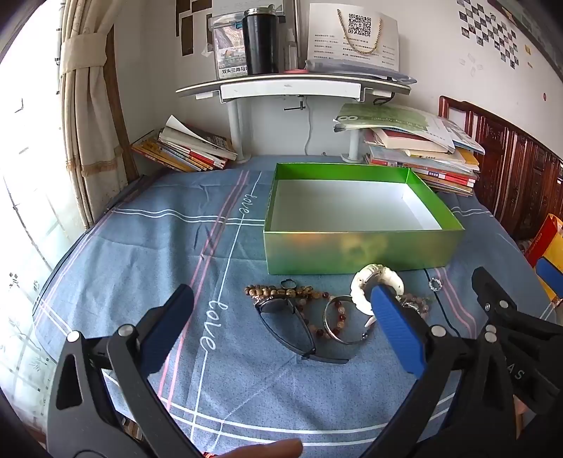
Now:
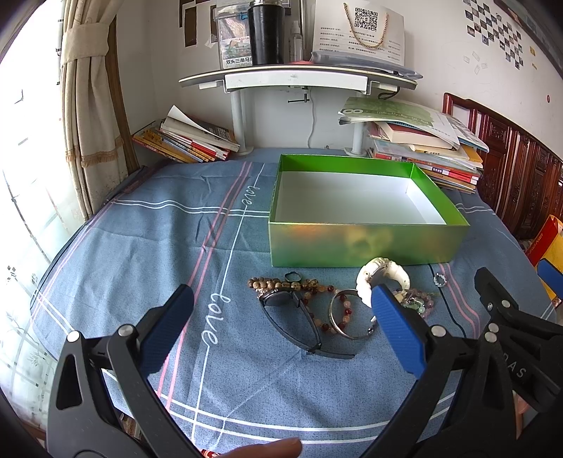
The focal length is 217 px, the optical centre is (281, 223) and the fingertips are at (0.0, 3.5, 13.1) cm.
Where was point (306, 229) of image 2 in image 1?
[301, 237]
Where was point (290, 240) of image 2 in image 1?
[285, 248]
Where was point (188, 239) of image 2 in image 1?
[187, 248]
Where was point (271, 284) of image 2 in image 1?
[267, 292]
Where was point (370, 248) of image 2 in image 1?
[365, 255]
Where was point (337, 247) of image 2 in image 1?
[332, 254]
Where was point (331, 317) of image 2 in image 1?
[325, 323]
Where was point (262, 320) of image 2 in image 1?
[259, 326]
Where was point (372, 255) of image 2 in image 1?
[367, 261]
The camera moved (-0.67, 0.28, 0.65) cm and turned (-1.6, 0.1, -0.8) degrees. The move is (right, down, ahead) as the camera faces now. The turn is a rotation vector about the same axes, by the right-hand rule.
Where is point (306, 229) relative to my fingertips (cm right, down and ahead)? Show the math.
Same point in image 1: (301, 237)
Lens distortion: small
Corrected for the turn = (301, 237) rotated by (1.6, -0.1, 0.8) degrees = (300, 231)
Parallax in x = 300 − 306 = -6 px, too small to triangulate
Depth by eye ≈ 23.0 cm
Right of the camera = (x − centre x) × depth / focal length = (306 − 281) × 23.0 / 217 = 2.6 cm
Down from the camera = (y − centre y) × depth / focal length = (229 − 223) × 23.0 / 217 = 0.6 cm
Offset = (right, down, depth) − fingertips = (2.6, 0.6, 23.0) − (0.0, 3.5, 13.1) = (2.6, -2.9, 9.9) cm
Between the fingers? no
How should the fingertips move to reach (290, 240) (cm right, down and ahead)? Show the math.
Same point in image 1: (285, 248)
Lens distortion: small
Corrected for the turn = (285, 248) rotated by (1.6, -0.1, 0.8) degrees = (284, 242)
Parallax in x = 284 − 290 = -6 px, too small to triangulate
Depth by eye ≈ 24.1 cm
Right of the camera = (x − centre x) × depth / focal length = (290 − 281) × 24.1 / 217 = 1.0 cm
Down from the camera = (y − centre y) × depth / focal length = (240 − 223) × 24.1 / 217 = 1.9 cm
Offset = (right, down, depth) − fingertips = (1.0, 1.9, 24.1) − (0.0, 3.5, 13.1) = (1.0, -1.6, 11.0) cm
Between the fingers? no
